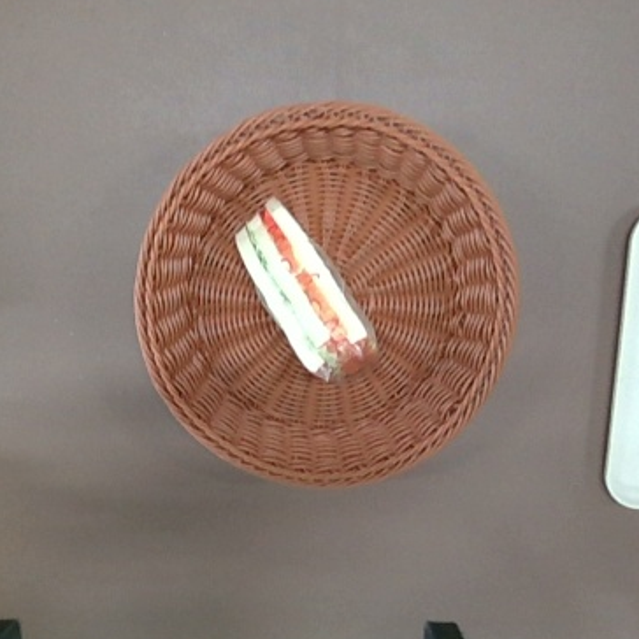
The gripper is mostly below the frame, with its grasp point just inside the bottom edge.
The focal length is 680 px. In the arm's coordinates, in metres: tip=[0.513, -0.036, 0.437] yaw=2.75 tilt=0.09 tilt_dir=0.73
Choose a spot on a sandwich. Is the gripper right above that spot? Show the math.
Sandwich: at (306, 287)
Going straight down, the gripper lands at: (280, 353)
Gap right in the image ~ 0.022 m
Gap up in the image ~ 0.060 m
Image right, in the arm's axes = (cos(yaw), sin(yaw)) = (cos(2.75), sin(2.75)) = (-0.924, 0.382)
Image up, in the arm's axes = (-sin(yaw), cos(yaw)) = (-0.382, -0.924)
Move = gap right * image right + gap up * image up = 0.022 * (-0.924, 0.382) + 0.060 * (-0.382, -0.924) = (-0.043, -0.047) m
Goal = tip + move = (0.513, -0.036) + (-0.043, -0.047) = (0.470, -0.083) m
Length of the move = sqrt((-0.043)**2 + (-0.047)**2) = 0.064 m
Lined up (within 0.02 m)? 0.064 >= 0.02, so no
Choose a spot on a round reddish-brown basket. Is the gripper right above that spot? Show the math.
Round reddish-brown basket: at (204, 353)
Going straight down, the gripper lands at: (280, 353)
Gap right in the image ~ -0.064 m
Gap up in the image ~ 0.001 m
Image right, in the arm's axes = (cos(yaw), sin(yaw)) = (cos(2.75), sin(2.75)) = (-0.924, 0.382)
Image up, in the arm's axes = (-sin(yaw), cos(yaw)) = (-0.382, -0.924)
Move = gap right * image right + gap up * image up = -0.064 * (-0.924, 0.382) + 0.001 * (-0.382, -0.924) = (0.059, -0.025) m
Goal = tip + move = (0.513, -0.036) + (0.059, -0.025) = (0.572, -0.061) m
Length of the move = sqrt(0.059**2 + (-0.025)**2) = 0.064 m
Lined up (within 0.02 m)? 0.064 >= 0.02, so no
